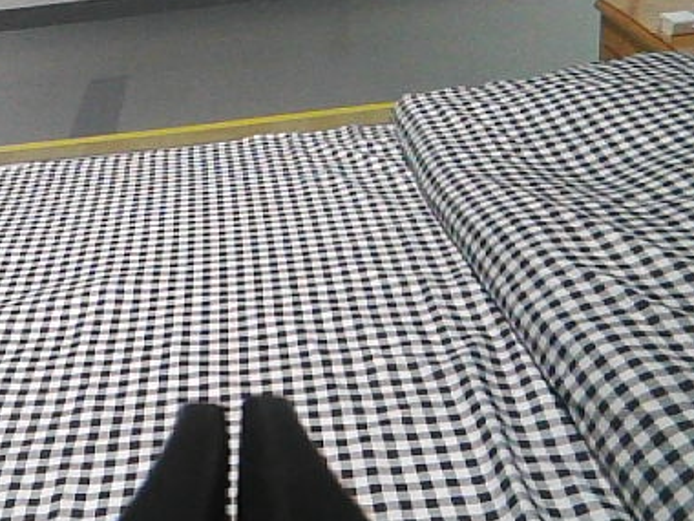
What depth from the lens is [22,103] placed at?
337.4cm

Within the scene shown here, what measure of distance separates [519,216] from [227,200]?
0.442 metres

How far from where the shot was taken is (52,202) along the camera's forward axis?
132.3 centimetres

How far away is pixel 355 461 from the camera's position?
0.768m

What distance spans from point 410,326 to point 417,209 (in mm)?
278

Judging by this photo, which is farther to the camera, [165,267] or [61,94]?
[61,94]

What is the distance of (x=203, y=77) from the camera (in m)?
3.457

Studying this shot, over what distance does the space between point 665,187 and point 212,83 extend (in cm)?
254.5

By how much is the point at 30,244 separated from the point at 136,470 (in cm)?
52.5

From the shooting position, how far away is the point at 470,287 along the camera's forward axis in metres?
1.013

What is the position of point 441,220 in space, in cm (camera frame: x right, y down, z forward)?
(11.6, -5.0, 115.7)

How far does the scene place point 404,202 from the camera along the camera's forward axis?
121.9cm

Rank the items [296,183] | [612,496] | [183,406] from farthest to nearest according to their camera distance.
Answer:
[296,183]
[183,406]
[612,496]

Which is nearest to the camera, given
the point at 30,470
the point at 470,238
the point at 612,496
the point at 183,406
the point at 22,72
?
the point at 612,496

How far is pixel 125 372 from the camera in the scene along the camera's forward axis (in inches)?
36.24

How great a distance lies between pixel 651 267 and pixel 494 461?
0.832ft

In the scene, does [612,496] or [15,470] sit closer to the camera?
[612,496]

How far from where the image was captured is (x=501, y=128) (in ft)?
4.145

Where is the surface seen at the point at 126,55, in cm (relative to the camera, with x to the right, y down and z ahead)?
(-94.9, -88.7, 382.2)

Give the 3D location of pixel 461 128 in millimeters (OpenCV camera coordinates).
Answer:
(157, -183, 1285)

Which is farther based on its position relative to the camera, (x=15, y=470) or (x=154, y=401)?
(x=154, y=401)

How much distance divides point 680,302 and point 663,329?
4.9 centimetres

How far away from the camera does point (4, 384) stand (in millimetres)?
912
